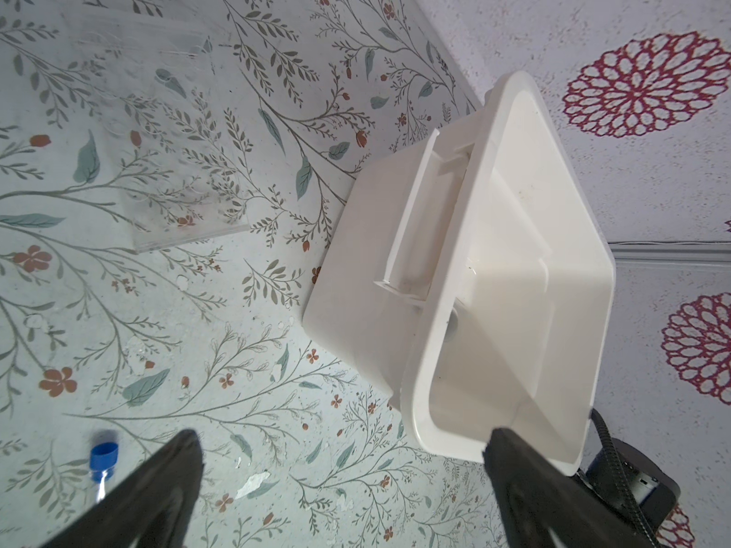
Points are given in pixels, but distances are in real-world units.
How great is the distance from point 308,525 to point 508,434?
0.336m

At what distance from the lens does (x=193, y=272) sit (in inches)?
9.43

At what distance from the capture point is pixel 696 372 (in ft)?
2.171

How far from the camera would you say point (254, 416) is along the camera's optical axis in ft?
0.921

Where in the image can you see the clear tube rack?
[150,142]

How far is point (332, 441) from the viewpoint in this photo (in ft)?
1.125

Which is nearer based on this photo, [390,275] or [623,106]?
[390,275]

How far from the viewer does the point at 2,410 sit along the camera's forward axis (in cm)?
17.5

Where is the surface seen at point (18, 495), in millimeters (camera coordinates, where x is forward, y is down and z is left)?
(182, 132, 220)

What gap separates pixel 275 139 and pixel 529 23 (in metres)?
0.367

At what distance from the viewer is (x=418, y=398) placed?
0.160m

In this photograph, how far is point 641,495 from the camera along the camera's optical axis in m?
0.352

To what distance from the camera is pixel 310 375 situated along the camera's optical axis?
318mm

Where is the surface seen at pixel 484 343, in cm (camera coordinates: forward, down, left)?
(46.0, 9.5, -17.2)

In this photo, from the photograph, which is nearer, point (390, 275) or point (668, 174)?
point (390, 275)

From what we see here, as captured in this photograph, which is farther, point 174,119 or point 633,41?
point 633,41

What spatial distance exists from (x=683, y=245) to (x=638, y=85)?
469 mm

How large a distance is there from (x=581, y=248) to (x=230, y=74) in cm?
39.8
